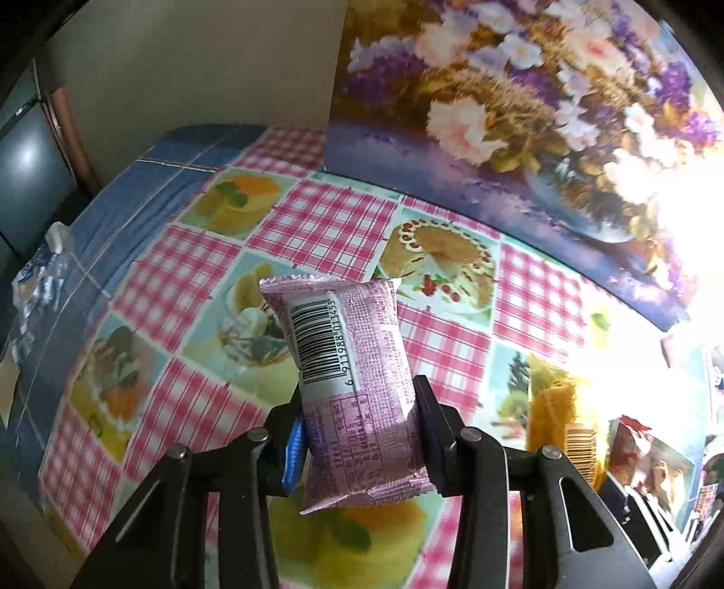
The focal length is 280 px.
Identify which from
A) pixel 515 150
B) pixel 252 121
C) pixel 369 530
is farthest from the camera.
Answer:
pixel 252 121

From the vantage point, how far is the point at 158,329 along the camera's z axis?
20.6cm

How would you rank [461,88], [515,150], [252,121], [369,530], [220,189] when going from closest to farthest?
[369,530] < [461,88] < [515,150] < [220,189] < [252,121]

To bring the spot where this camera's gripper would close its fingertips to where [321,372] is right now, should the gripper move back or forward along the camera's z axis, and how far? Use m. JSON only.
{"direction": "back", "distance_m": 0.034}

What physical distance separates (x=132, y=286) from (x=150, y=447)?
172mm

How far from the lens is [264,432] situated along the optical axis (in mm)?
79

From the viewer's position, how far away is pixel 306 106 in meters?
0.346

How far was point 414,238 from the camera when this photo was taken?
0.885 ft

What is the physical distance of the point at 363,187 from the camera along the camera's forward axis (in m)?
0.306

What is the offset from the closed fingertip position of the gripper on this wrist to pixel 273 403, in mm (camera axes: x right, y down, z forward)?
(-63, 32, 57)

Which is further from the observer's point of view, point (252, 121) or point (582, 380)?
point (252, 121)

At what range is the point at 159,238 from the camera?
25.7 centimetres

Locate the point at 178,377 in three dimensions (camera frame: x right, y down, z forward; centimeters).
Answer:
(-15.0, 5.4, 18.8)

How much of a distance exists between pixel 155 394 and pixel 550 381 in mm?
345

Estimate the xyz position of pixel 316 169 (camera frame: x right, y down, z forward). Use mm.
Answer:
(-57, -181, 320)

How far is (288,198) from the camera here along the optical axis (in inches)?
11.42

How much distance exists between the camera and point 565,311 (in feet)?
0.791

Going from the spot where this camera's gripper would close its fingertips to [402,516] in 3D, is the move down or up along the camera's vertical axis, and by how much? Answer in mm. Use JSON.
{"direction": "down", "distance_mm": 107}

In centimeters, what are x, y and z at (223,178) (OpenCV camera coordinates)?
(-18.5, -17.8, 30.9)

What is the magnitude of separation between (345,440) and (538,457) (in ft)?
0.216

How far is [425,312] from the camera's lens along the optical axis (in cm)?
22.9

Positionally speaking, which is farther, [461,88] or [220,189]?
[220,189]

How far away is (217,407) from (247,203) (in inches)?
8.78

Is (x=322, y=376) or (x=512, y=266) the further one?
(x=512, y=266)

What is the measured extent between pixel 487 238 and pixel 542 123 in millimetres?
148

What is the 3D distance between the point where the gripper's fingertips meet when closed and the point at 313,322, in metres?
0.044

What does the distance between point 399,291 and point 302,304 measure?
0.141m
